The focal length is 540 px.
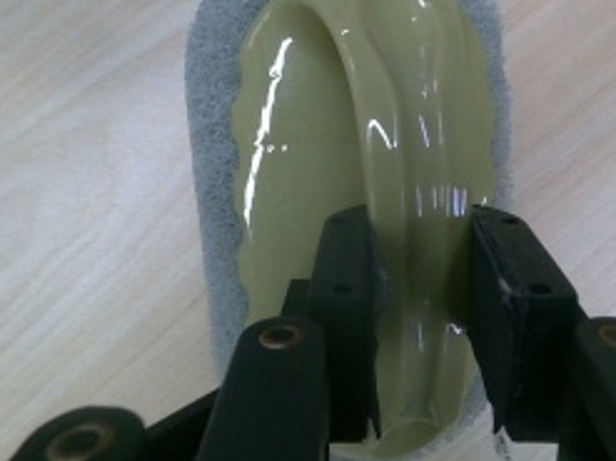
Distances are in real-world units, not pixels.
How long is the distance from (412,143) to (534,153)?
110 millimetres

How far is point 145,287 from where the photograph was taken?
0.619 feet

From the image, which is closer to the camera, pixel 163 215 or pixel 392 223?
pixel 392 223

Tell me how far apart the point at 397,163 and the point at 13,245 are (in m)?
0.14

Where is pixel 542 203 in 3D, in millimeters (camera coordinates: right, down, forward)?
(85, -10, 187)

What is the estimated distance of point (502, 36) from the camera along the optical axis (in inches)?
7.02

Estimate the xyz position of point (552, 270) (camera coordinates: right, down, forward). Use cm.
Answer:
(3.7, 0.6, 7.9)

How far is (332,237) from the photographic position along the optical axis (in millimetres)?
92

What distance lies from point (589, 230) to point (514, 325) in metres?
0.14

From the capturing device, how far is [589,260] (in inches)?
7.51

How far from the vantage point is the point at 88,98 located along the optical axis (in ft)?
0.59

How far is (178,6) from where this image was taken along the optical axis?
176mm

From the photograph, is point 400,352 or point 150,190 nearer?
point 400,352

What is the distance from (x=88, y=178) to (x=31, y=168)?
0.02 metres

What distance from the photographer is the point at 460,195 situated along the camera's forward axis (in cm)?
9.8

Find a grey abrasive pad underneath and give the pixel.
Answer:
(215,115)

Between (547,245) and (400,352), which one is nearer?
(400,352)

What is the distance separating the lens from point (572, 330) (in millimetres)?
73
